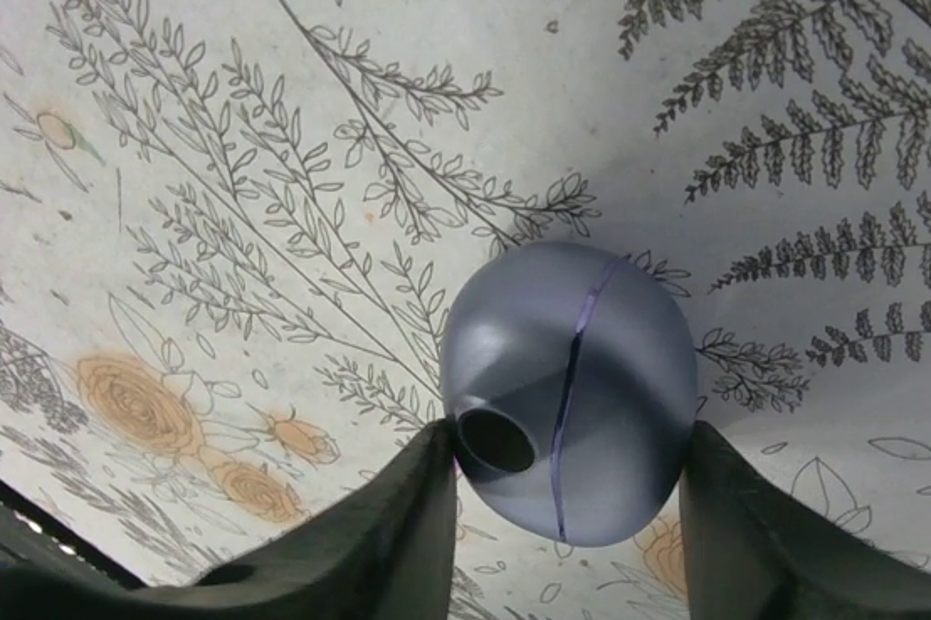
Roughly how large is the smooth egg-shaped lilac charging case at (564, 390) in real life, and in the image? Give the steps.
Real size ≈ 5.3 cm
Edge pixels: (530, 529), (600, 250)
Apparent size = √((600 − 530)² + (529 − 250)²) = 288 px
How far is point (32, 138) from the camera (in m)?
0.154
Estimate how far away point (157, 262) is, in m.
0.168
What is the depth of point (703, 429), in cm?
13.3
